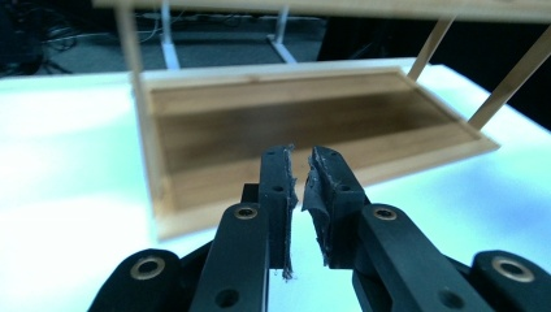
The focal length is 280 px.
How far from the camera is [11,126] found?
0.924 ft

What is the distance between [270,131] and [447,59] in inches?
38.80

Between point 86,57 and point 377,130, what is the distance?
165.5 centimetres

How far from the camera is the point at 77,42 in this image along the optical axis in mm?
1566

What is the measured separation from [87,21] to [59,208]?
5.698ft

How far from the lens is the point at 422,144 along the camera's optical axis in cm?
37.7

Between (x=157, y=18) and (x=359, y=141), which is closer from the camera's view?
(x=359, y=141)

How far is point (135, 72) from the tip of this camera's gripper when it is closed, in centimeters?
11.7

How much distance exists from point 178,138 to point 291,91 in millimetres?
182

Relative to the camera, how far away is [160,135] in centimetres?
30.1

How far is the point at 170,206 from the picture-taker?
24.3 centimetres

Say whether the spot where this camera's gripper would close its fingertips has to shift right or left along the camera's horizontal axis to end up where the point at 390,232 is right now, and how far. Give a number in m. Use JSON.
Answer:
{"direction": "right", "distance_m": 0.017}

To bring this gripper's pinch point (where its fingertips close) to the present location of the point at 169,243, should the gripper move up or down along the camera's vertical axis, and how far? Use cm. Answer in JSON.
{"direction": "down", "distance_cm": 6.4}

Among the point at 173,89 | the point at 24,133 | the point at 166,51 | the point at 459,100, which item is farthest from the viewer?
the point at 166,51

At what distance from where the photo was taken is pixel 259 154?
0.31m

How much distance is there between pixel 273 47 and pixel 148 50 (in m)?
0.81

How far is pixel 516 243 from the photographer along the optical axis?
294 mm

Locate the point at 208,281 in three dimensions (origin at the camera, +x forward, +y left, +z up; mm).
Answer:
(51, 12, -23)

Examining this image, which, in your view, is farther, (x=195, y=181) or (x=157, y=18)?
(x=157, y=18)

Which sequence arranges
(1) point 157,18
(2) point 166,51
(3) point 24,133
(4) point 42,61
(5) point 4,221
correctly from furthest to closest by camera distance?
1. (1) point 157,18
2. (2) point 166,51
3. (4) point 42,61
4. (3) point 24,133
5. (5) point 4,221

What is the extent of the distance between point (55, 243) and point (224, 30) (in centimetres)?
204.6

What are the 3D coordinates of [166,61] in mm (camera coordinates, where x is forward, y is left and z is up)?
(1579, 611, 531)

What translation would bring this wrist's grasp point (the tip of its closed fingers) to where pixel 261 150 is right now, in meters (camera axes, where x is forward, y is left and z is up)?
(0.202, 0.025, 0.014)

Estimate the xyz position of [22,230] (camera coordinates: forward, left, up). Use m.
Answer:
(0.215, 0.194, -0.057)

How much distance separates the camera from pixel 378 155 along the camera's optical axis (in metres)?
0.34

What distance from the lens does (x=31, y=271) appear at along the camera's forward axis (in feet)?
0.65

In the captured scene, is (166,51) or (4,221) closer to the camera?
(4,221)
